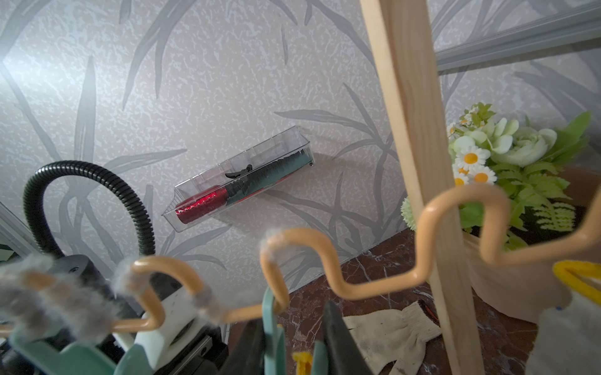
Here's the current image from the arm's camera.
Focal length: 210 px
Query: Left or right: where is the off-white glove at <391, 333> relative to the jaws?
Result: right
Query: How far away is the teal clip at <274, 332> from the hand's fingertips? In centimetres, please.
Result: 1.9
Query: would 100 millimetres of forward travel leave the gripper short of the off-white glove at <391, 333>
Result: yes
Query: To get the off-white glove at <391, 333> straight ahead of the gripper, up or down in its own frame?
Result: down
